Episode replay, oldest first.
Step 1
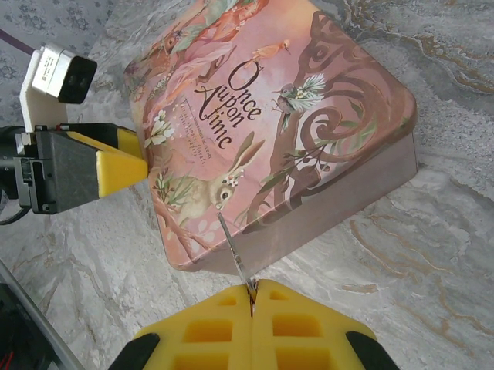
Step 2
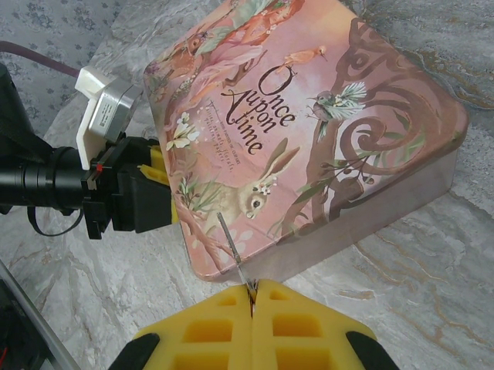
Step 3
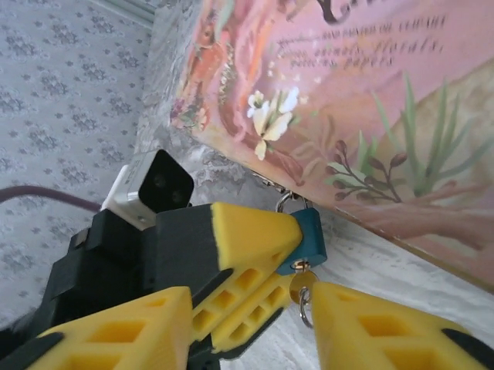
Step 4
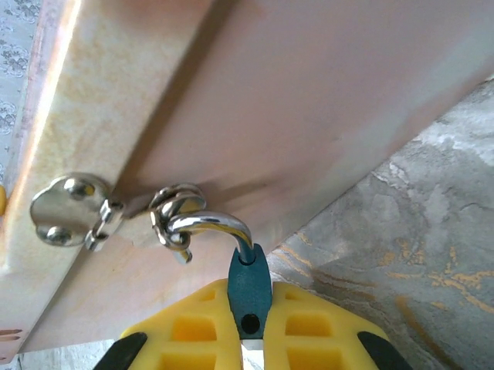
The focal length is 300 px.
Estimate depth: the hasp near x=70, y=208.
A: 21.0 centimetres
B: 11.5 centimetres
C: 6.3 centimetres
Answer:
C: 6.3 centimetres
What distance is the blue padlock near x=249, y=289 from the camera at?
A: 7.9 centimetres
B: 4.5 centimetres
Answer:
A: 7.9 centimetres
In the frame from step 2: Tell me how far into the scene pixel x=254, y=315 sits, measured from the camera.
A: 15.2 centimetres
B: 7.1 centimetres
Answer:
B: 7.1 centimetres
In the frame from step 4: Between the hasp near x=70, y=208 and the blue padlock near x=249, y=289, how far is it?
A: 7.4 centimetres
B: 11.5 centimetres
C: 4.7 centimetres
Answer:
C: 4.7 centimetres
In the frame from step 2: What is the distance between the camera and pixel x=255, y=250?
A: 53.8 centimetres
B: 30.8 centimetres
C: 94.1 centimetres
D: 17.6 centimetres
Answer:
D: 17.6 centimetres
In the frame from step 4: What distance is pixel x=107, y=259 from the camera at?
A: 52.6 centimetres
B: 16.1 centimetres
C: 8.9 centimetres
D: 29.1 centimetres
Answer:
C: 8.9 centimetres
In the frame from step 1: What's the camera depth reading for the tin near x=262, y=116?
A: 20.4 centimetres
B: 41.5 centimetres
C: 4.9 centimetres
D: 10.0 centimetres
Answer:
A: 20.4 centimetres
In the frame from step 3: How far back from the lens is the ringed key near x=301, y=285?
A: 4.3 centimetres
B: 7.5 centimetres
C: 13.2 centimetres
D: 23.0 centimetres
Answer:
C: 13.2 centimetres
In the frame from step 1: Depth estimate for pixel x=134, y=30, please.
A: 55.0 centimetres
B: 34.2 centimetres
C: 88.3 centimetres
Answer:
A: 55.0 centimetres
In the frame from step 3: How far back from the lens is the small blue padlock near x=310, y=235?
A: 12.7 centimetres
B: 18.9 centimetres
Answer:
A: 12.7 centimetres
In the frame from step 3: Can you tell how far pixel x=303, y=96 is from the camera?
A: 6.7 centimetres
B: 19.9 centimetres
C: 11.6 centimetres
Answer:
C: 11.6 centimetres
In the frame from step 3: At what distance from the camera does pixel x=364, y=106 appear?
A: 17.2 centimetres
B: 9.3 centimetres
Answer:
B: 9.3 centimetres
